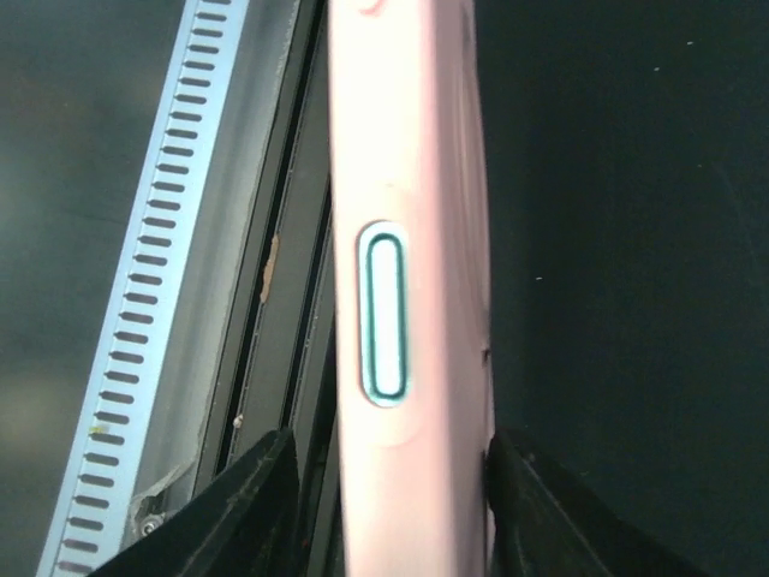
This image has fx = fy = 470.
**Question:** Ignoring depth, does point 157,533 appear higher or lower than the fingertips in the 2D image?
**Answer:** lower

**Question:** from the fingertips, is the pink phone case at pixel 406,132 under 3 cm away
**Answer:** no

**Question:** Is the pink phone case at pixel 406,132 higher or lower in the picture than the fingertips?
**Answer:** higher

